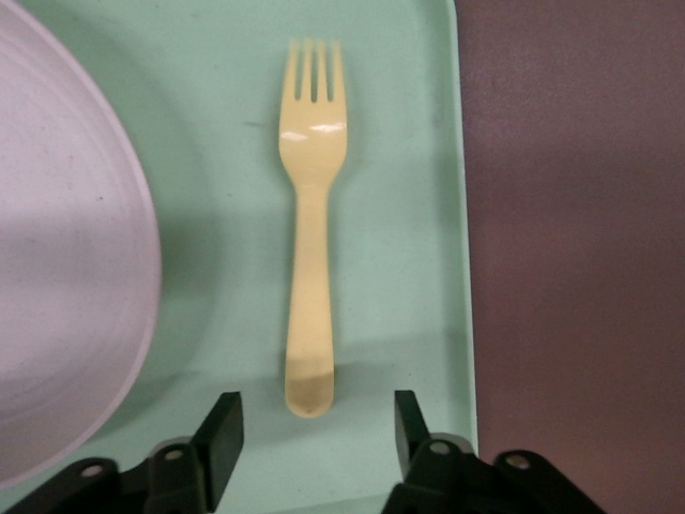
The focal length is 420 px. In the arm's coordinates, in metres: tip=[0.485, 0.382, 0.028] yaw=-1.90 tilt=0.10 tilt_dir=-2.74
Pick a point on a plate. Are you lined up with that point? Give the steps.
Plate: pixel (79, 240)
Going straight down, the gripper lands at: (317, 390)
Error right in the picture ≈ -0.093 m
Error up in the picture ≈ 0.067 m
Picture right, in the arm's axes = (cos(yaw), sin(yaw)) = (cos(-1.90), sin(-1.90)) = (-0.323, -0.946)
Picture up, in the arm's axes = (-sin(yaw), cos(yaw)) = (0.946, -0.323)
Move = error right · picture right + error up · picture up = -0.093 · (-0.323, -0.946) + 0.067 · (0.946, -0.323) = (0.093, 0.066) m
New position = tip + move = (0.485, 0.382) + (0.093, 0.066) = (0.578, 0.448) m
Distance to move = √(0.093² + 0.066²) = 0.114 m
Lined up (within 0.02 m)? 0.114 ≥ 0.02, so no
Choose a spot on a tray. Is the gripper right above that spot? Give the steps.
Tray: pixel (188, 72)
Going straight down, the gripper lands at: (317, 390)
Error right in the picture ≈ -0.047 m
Error up in the picture ≈ 0.131 m
Picture right, in the arm's axes = (cos(yaw), sin(yaw)) = (cos(-1.90), sin(-1.90)) = (-0.323, -0.946)
Picture up, in the arm's axes = (-sin(yaw), cos(yaw)) = (0.946, -0.323)
Move = error right · picture right + error up · picture up = -0.047 · (-0.323, -0.946) + 0.131 · (0.946, -0.323) = (0.139, 0.002) m
New position = tip + move = (0.485, 0.382) + (0.139, 0.002) = (0.624, 0.384) m
Distance to move = √(0.139² + 0.002²) = 0.139 m
Lined up (within 0.02 m)? 0.139 ≥ 0.02, so no
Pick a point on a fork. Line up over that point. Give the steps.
Fork: pixel (313, 131)
Going straight down, the gripper lands at: (317, 390)
Error right in the picture ≈ 0.000 m
Error up in the picture ≈ 0.108 m
Picture right, in the arm's axes = (cos(yaw), sin(yaw)) = (cos(-1.90), sin(-1.90)) = (-0.323, -0.946)
Picture up, in the arm's axes = (-sin(yaw), cos(yaw)) = (0.946, -0.323)
Move = error right · picture right + error up · picture up = 0.000 · (-0.323, -0.946) + 0.108 · (0.946, -0.323) = (0.102, -0.035) m
New position = tip + move = (0.485, 0.382) + (0.102, -0.035) = (0.587, 0.347) m
Distance to move = √(0.102² + (-0.035)²) = 0.108 m
Already lined up (within 0.02 m)? 0.108 ≥ 0.02, so no
